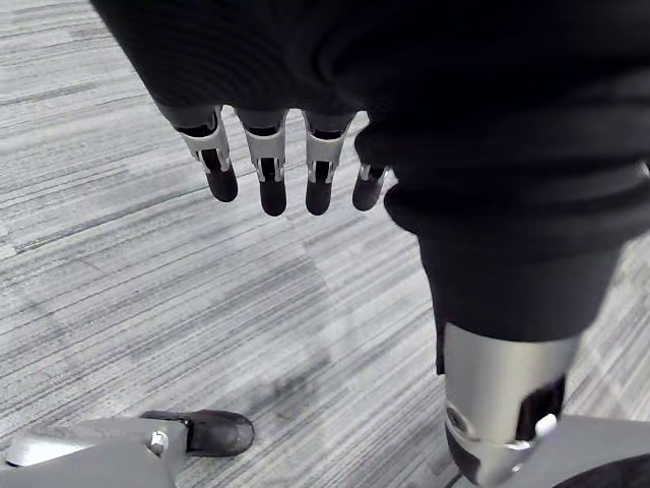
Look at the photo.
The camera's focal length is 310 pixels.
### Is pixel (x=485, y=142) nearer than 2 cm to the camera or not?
No

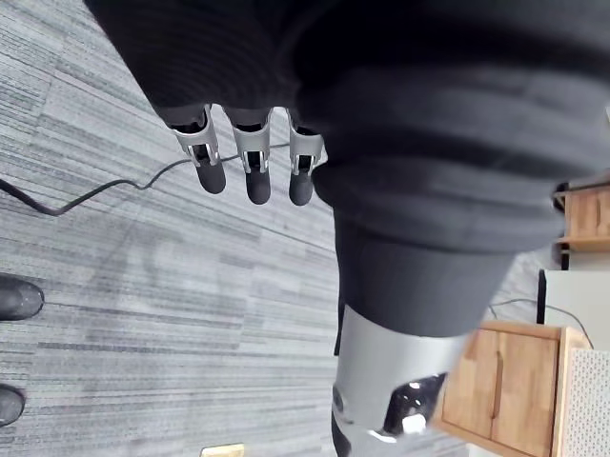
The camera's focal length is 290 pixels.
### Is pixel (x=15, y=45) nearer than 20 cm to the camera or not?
No

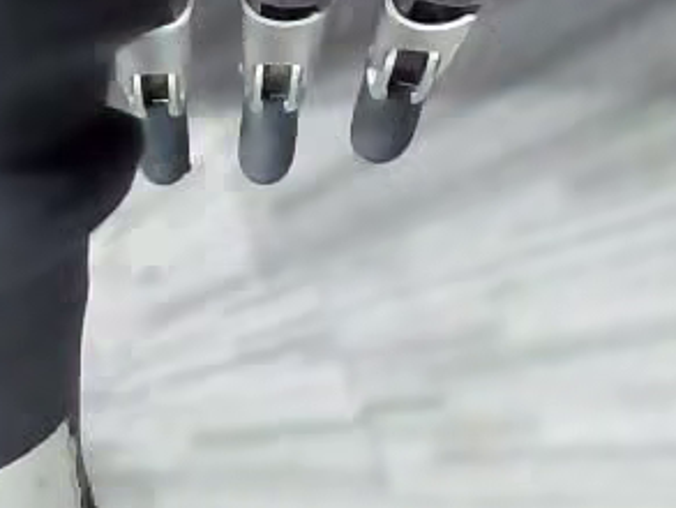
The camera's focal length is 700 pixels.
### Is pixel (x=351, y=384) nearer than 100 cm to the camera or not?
Yes

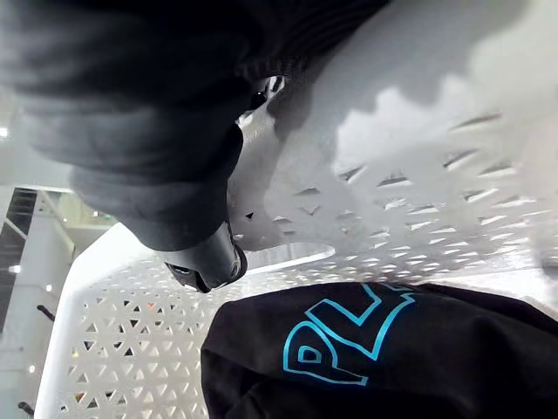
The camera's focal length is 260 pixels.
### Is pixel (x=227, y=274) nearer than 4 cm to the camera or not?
No

